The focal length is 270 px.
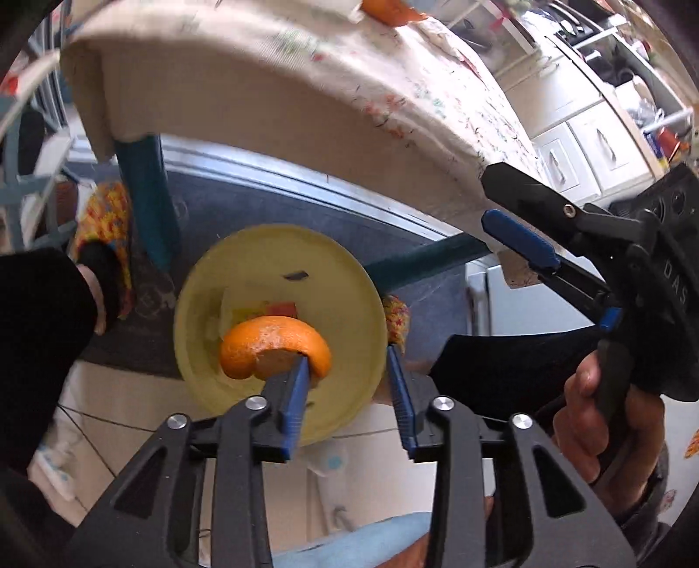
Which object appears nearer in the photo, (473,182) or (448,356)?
(473,182)

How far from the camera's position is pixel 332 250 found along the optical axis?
0.968ft

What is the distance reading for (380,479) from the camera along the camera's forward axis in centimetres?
50.5

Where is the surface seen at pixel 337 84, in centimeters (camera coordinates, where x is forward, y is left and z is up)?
(10.4, 0.5, 9.7)

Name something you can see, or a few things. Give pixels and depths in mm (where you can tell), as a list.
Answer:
- orange peel (266, 344)
- yellow bin (271, 261): 322 mm

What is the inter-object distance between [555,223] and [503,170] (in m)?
0.032

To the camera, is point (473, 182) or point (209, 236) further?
point (209, 236)

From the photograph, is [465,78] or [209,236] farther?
[209,236]

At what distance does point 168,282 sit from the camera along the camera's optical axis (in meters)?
0.400

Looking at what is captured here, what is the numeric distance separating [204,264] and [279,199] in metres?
0.371

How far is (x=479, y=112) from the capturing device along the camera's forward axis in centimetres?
20.2

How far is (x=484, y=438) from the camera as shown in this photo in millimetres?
62

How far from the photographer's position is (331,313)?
1.249 ft

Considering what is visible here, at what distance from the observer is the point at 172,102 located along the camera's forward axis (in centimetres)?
9.9

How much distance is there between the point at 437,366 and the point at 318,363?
320mm

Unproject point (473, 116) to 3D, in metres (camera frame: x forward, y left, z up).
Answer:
(0.185, -0.111, 0.147)

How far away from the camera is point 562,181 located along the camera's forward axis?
2.054 feet

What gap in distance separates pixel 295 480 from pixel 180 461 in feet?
1.685
